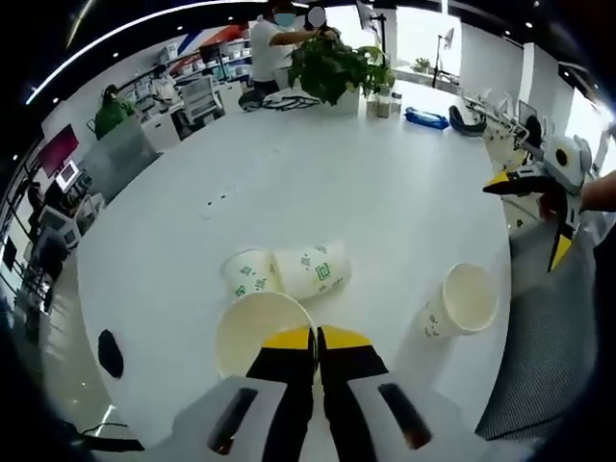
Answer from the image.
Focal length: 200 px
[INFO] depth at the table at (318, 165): 46 centimeters.
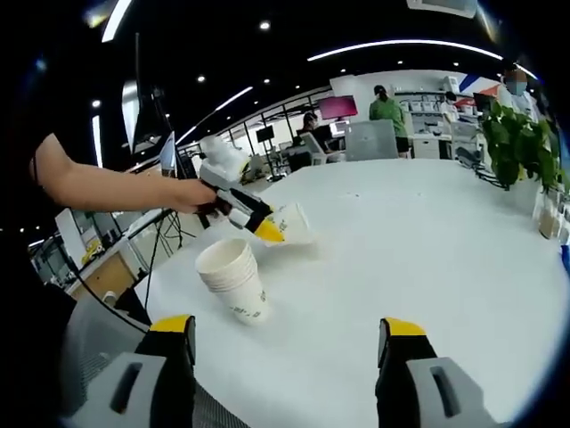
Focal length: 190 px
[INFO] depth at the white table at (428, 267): 23 centimeters.
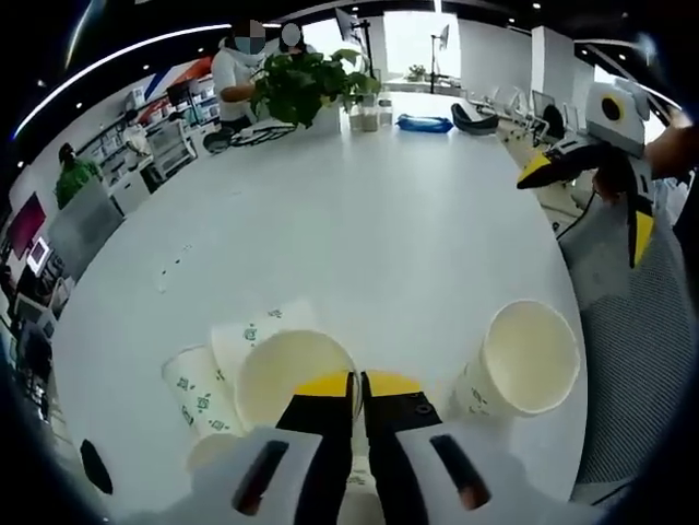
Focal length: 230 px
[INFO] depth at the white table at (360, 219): 33 centimeters.
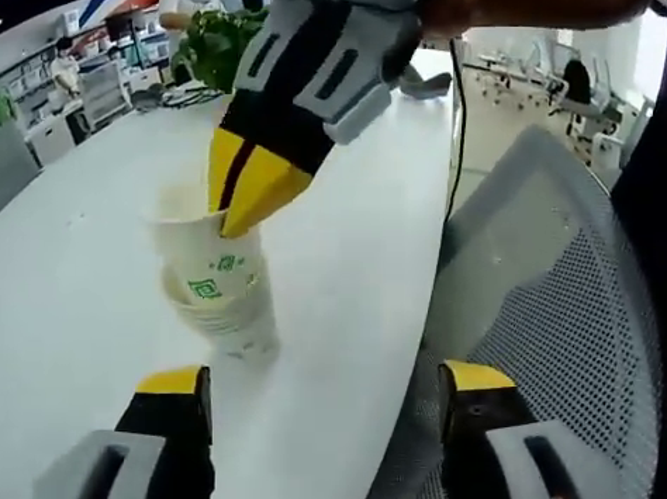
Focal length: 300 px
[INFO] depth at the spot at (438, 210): 38 centimeters.
